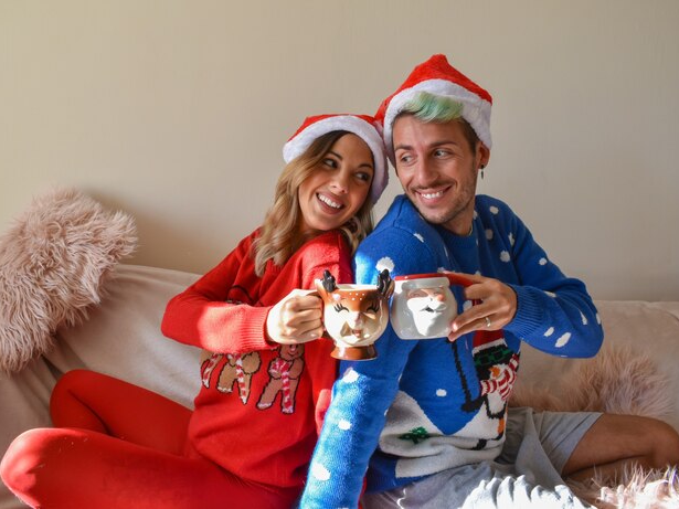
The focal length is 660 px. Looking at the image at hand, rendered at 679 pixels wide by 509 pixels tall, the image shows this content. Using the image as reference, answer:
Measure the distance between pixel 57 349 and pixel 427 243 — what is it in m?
0.99

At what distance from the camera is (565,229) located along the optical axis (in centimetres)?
192

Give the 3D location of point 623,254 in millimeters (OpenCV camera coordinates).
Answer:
(840, 0, 1949)

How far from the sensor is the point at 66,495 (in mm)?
1031

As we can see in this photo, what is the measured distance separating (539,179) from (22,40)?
1.44m

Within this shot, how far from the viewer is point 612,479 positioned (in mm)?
1258

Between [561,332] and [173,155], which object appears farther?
[173,155]

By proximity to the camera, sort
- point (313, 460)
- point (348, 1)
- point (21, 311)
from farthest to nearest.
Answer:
point (348, 1)
point (21, 311)
point (313, 460)

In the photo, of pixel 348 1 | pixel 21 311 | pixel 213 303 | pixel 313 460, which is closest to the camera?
pixel 313 460

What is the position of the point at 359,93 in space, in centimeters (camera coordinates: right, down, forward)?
(5, -44, 179)

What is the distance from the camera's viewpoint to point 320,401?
108 cm

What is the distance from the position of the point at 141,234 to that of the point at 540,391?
1.12 meters

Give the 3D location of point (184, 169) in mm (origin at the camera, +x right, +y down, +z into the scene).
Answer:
(-419, -231, 1787)

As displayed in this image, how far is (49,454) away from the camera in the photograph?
1039mm

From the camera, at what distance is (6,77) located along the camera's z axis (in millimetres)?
1718

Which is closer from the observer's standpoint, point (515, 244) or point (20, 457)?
point (20, 457)

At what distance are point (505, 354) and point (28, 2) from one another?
1468 mm

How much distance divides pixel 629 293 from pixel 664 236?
0.63 ft

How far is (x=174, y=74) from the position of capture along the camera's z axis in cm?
175

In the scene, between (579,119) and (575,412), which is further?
(579,119)

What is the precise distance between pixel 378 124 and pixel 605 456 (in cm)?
79

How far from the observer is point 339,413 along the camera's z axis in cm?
99

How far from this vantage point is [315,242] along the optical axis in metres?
1.20
